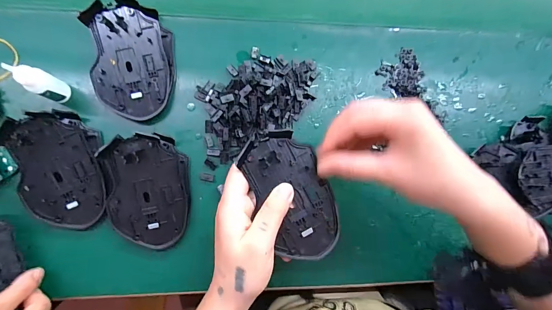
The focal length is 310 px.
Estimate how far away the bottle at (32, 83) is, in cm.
29.1
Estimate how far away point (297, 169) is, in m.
0.269
